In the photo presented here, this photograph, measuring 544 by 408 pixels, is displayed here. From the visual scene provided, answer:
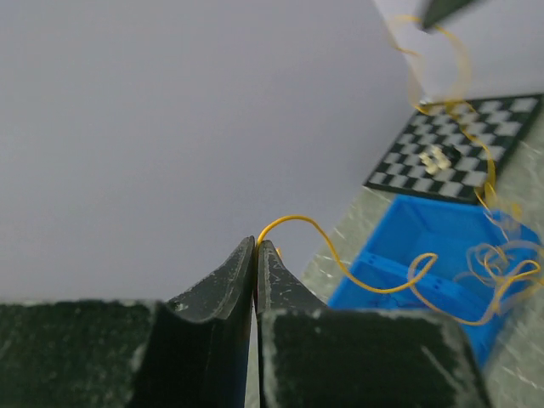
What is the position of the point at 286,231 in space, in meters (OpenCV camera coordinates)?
(0.041, 0.066, 0.861)

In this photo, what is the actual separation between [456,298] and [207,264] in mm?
513

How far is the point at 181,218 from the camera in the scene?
28.66 inches

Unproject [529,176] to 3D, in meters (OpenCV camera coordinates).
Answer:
(0.502, -0.058, 0.638)

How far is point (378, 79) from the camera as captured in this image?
917mm

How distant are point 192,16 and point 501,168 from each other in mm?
703

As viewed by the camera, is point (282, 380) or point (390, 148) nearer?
point (282, 380)

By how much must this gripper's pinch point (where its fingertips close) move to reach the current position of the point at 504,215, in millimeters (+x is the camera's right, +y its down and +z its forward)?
(369, -3, 362)

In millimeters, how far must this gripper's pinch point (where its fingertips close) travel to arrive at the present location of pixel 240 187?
638

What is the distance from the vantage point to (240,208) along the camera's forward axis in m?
0.790

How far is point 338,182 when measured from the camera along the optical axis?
913 millimetres

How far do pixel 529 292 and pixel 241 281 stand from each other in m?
0.607

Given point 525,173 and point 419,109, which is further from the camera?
point 419,109

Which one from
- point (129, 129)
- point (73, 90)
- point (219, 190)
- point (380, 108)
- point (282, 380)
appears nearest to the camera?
point (282, 380)

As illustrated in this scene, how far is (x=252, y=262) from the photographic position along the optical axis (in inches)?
4.57

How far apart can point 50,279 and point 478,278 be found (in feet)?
2.585

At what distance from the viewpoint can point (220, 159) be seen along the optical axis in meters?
0.746

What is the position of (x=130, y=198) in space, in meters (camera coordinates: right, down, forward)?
(-0.284, -0.016, 0.670)

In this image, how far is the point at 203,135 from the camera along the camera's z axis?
717 millimetres

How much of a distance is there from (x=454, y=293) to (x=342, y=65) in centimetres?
61.9

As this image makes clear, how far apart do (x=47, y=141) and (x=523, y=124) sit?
94.1 cm

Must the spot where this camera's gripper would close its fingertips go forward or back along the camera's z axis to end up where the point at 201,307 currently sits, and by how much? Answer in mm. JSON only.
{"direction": "back", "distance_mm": 75}

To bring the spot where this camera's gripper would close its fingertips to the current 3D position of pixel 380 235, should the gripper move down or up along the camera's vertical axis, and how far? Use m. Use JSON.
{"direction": "down", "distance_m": 0.040}

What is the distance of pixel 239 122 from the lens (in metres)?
0.751

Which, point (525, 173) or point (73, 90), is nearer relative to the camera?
point (73, 90)

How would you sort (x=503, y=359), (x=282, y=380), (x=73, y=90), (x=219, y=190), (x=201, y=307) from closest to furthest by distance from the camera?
1. (x=282, y=380)
2. (x=201, y=307)
3. (x=503, y=359)
4. (x=73, y=90)
5. (x=219, y=190)

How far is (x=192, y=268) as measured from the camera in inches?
29.94
